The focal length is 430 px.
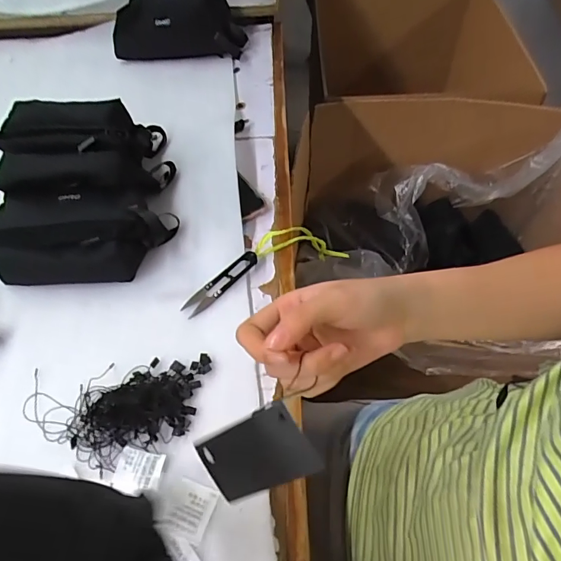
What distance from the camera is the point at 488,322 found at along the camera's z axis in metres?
0.34

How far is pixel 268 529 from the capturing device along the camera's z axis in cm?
34.9

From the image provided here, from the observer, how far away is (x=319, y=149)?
1008 mm

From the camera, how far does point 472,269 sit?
0.35 m

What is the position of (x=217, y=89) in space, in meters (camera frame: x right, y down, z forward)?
(-0.109, -0.333, 0.741)

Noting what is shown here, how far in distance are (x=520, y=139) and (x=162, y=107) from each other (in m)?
0.89

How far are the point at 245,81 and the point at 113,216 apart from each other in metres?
0.37

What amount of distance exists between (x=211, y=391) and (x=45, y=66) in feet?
2.30

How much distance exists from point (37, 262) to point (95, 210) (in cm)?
8.4

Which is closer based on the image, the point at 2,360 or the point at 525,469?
the point at 525,469

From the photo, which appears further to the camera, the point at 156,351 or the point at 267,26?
the point at 267,26

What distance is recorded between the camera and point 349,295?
10.96 inches

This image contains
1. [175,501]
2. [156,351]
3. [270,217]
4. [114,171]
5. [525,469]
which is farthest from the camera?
[270,217]

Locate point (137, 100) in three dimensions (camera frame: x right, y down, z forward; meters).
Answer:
(-0.257, -0.322, 0.760)

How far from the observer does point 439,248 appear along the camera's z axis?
3.767ft

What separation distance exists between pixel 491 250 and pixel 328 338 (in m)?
1.05

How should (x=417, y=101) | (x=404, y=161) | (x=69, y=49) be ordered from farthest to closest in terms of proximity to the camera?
(x=404, y=161) > (x=417, y=101) > (x=69, y=49)

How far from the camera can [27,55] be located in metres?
0.76

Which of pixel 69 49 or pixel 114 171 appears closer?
pixel 114 171

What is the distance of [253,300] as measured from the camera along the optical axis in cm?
47.1

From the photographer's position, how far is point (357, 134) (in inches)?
39.05

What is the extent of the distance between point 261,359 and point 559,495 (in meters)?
0.18

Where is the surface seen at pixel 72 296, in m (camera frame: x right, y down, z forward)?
(-0.234, 0.018, 0.477)
